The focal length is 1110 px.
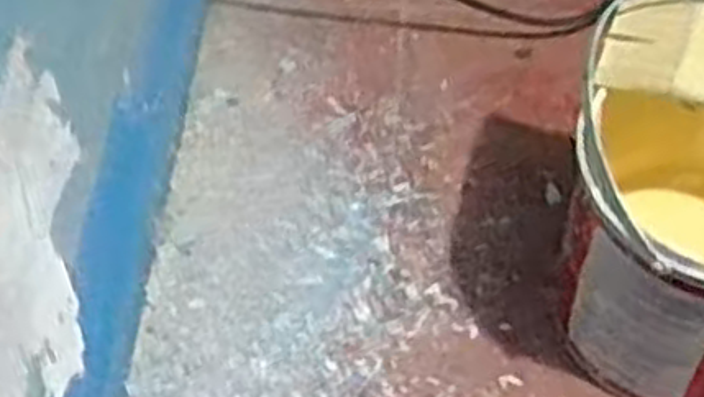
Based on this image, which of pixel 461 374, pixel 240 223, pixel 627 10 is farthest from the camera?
pixel 240 223

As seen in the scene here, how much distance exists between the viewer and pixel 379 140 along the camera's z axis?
871 millimetres

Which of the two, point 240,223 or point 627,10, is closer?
point 627,10

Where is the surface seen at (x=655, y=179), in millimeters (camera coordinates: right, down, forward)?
(224, -14, 804)

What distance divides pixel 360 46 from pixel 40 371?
16.76 inches

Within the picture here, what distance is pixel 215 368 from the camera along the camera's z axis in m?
0.764

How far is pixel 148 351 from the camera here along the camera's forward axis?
0.773 m

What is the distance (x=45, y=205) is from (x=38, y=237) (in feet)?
0.062

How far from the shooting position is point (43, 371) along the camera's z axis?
0.616 m

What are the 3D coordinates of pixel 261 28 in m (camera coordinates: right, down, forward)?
(-0.074, -0.141, 0.943)

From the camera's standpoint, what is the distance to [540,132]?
34.25 inches

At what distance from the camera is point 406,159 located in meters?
0.859

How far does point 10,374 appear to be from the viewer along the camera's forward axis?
573 mm

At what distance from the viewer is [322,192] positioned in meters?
0.846

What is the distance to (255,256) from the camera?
2.672 ft

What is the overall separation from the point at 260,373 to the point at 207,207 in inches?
5.63

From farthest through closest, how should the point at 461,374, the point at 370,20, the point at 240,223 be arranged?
the point at 370,20
the point at 240,223
the point at 461,374

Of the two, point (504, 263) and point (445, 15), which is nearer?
point (504, 263)

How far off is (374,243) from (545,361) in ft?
0.499

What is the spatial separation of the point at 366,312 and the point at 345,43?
0.831 feet

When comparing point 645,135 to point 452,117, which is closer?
point 645,135

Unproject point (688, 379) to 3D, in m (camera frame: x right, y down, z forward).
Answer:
(0.211, 0.114, 0.679)

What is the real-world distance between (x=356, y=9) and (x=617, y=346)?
397 millimetres
